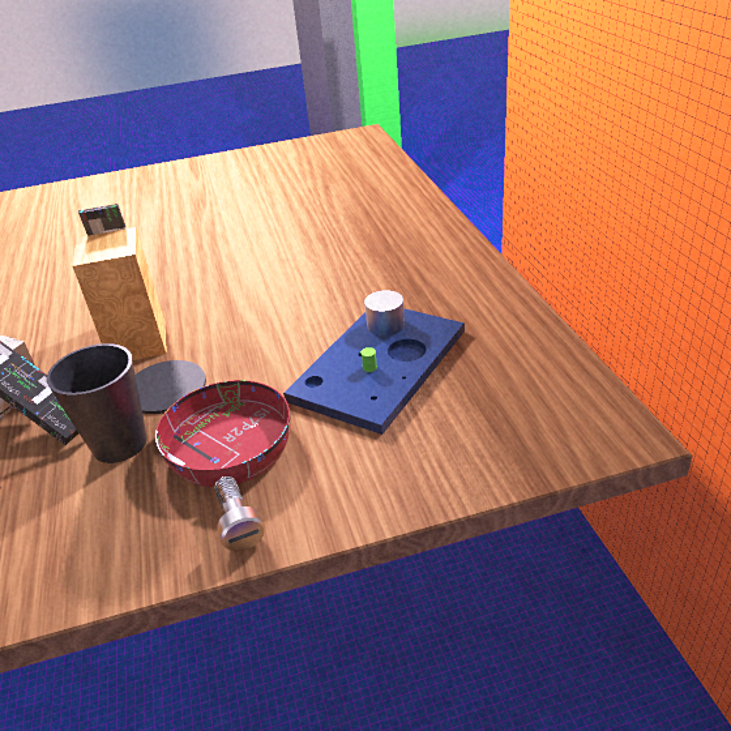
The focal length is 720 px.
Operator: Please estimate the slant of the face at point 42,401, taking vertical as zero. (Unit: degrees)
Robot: 59
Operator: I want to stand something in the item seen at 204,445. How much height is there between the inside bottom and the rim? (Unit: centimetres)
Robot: 2.5
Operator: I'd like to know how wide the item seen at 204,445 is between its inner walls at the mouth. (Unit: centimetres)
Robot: 12.8
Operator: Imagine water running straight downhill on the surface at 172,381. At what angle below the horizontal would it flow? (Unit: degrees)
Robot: 0
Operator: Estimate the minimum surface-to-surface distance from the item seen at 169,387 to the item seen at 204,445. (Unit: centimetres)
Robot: 2.7
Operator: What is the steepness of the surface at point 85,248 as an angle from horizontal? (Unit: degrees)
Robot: 0
